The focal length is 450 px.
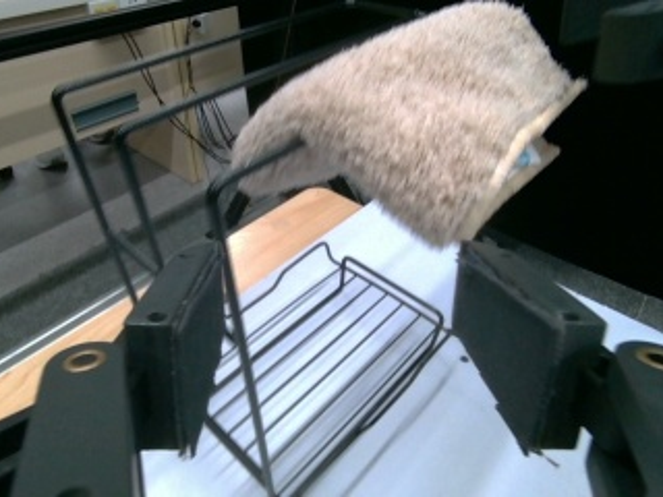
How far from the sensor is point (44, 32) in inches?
30.87

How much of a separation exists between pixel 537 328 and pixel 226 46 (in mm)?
1616

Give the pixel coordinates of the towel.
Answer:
(413, 114)

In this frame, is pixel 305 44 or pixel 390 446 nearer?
pixel 390 446

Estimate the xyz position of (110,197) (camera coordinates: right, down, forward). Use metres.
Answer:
(-0.805, -0.185, 1.565)

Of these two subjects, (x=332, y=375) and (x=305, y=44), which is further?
(x=305, y=44)

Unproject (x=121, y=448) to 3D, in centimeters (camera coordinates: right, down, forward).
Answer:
(-2.4, 2.3, 4.9)

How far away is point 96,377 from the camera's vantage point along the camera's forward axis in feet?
0.198

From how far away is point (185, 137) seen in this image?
155.0 cm

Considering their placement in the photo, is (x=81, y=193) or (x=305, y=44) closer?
(x=305, y=44)

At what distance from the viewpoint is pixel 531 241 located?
4.699ft

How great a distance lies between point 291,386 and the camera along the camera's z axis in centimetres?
36.9

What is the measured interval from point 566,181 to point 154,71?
1227 mm

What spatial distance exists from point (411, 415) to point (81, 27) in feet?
3.042

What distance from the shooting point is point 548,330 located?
2.95 inches

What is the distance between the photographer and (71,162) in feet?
5.697

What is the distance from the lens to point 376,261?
1.613 ft

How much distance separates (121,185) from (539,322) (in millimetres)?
1780
